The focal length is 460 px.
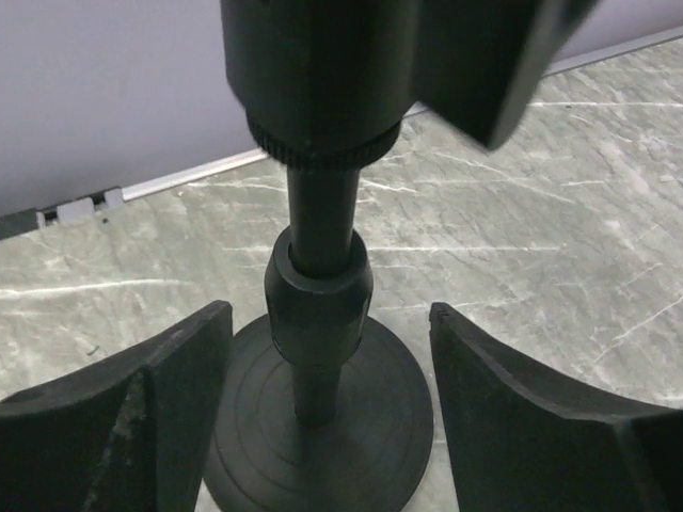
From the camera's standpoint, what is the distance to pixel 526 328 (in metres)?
0.249

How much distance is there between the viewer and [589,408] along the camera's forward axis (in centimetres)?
6.4

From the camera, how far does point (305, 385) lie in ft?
0.514

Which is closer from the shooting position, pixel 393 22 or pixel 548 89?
pixel 393 22

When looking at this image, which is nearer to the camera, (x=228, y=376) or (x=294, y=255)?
(x=294, y=255)

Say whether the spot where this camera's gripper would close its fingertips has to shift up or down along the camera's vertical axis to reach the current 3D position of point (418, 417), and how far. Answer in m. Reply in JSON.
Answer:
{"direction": "down", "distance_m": 0.056}

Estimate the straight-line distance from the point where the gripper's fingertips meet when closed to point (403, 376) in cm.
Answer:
8.7

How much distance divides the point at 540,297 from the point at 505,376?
7.57 inches

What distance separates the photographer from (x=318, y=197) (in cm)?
7.0

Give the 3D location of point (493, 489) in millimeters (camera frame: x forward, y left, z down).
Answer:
(83, -27, 42)

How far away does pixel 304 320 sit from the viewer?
3.75 inches

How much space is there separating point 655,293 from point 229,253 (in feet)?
0.808

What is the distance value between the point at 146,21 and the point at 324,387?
8.45 inches

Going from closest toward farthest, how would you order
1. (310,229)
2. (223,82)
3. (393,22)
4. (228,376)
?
1. (393,22)
2. (310,229)
3. (228,376)
4. (223,82)

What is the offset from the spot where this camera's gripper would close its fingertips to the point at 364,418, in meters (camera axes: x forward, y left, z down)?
(0.056, -0.014, 0.054)

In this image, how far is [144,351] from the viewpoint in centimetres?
10.1

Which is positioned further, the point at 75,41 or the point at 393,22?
the point at 75,41

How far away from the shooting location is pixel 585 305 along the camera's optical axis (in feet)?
0.845

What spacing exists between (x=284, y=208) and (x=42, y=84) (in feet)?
0.481

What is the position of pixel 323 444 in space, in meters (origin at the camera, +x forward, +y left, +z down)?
(0.199, 0.008, 0.081)

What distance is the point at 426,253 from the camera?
27.0cm

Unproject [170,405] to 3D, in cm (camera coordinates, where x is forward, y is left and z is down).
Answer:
(9.8, 3.6, 3.2)

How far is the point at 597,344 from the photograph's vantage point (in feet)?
0.807

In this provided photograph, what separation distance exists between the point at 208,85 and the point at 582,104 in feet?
0.886

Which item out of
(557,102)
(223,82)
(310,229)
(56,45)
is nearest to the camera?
(310,229)

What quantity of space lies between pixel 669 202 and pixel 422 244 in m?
0.173

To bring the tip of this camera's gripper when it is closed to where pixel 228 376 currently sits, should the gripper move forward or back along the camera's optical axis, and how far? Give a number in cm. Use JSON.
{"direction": "forward", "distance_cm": 6.3}
